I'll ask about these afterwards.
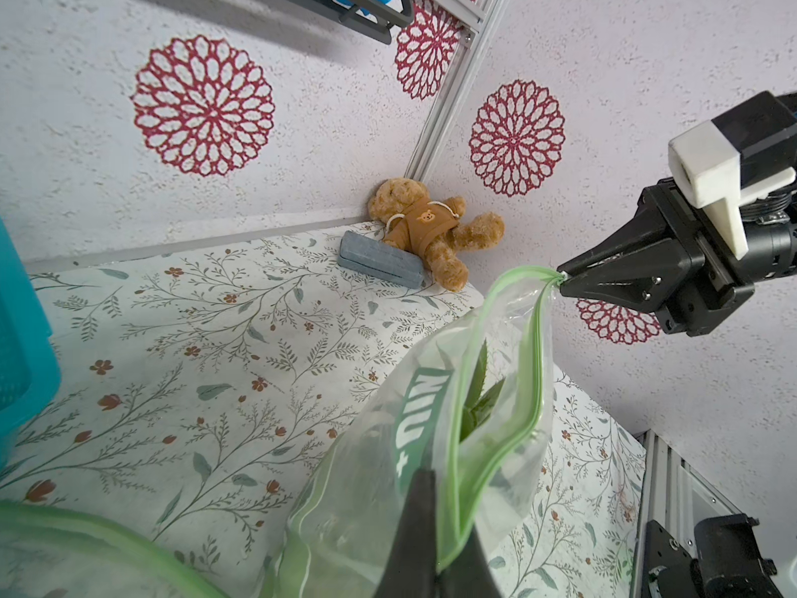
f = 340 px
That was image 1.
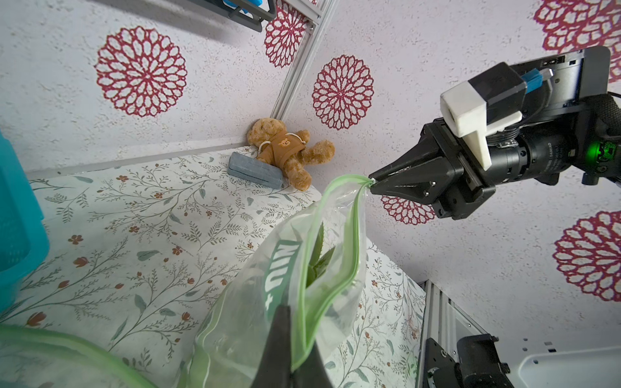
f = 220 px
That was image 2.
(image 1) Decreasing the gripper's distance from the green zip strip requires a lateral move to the left.
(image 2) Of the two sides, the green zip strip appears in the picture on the left.
